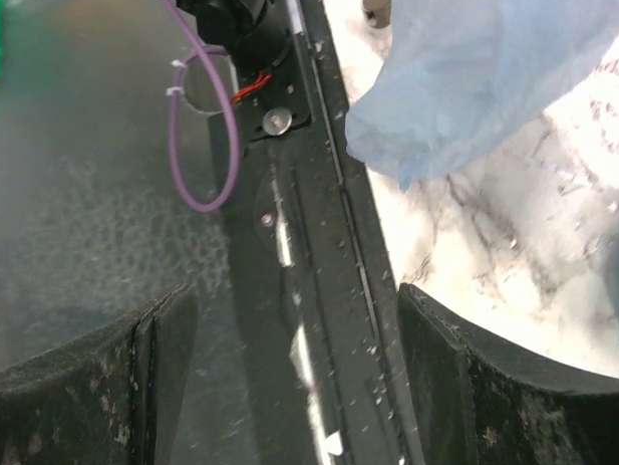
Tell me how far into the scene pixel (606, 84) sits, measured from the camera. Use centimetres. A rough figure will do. The camera is 35cm from pixel (606, 84).
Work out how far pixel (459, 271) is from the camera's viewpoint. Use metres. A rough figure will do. Roughly 0.36m.
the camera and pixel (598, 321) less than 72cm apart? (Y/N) Y
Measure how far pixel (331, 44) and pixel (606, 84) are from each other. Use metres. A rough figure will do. Close to 0.25m.
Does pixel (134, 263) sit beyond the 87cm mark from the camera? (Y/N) N
